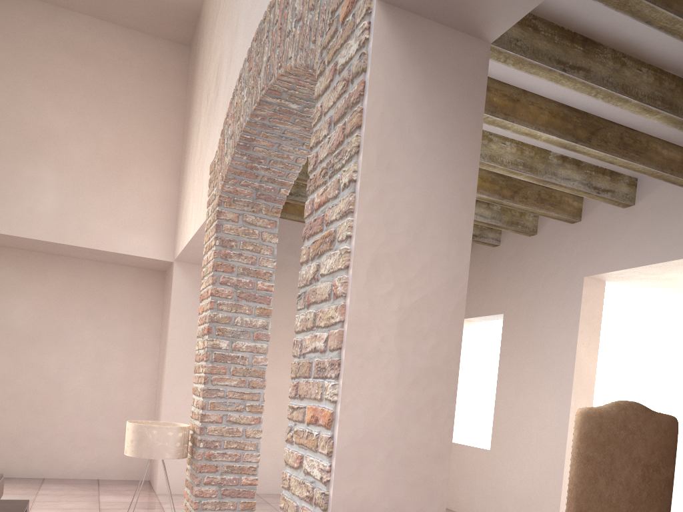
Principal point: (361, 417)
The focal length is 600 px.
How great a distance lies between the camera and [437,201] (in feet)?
5.88

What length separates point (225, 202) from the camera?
3701 millimetres

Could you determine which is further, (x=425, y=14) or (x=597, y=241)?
(x=597, y=241)

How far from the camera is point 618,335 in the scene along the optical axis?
821 centimetres

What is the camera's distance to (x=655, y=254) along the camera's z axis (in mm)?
4255

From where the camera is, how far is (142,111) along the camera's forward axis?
5598mm

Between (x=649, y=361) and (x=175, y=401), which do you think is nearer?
(x=175, y=401)

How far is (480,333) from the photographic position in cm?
995

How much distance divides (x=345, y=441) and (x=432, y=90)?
1.05m

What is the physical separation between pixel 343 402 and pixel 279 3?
6.51ft

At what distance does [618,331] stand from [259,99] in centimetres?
669

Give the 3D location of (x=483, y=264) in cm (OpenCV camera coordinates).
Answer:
(123, -156, 615)

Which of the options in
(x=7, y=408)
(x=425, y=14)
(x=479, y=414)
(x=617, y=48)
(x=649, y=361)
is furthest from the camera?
(x=479, y=414)

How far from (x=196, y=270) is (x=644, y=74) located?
4134mm

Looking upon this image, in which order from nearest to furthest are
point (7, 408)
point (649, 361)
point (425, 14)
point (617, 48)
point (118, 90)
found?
point (425, 14) < point (617, 48) < point (118, 90) < point (7, 408) < point (649, 361)

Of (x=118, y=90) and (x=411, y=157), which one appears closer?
(x=411, y=157)

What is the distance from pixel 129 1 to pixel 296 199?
220cm

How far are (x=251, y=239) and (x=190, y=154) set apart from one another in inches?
75.5

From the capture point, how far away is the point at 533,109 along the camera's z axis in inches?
133

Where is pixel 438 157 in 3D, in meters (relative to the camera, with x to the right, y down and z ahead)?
(0.23, -0.77, 1.78)

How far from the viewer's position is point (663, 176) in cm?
387

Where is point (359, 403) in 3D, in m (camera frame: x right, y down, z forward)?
(-0.01, -0.04, 1.74)

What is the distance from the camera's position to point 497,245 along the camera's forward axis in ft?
19.4
